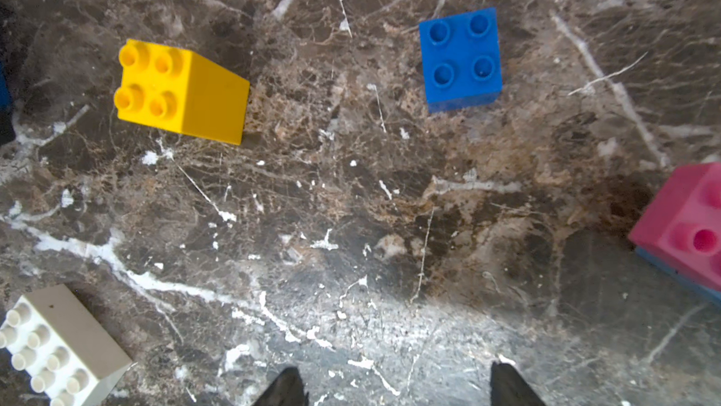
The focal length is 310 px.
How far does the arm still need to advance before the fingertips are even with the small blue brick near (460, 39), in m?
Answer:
0.080 m
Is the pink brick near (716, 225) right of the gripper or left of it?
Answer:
right
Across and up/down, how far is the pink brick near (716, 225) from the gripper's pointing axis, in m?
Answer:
right by 0.104 m, up by 0.038 m
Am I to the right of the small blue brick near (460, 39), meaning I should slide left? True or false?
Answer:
false
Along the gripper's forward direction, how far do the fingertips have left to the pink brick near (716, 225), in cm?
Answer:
2.6 cm
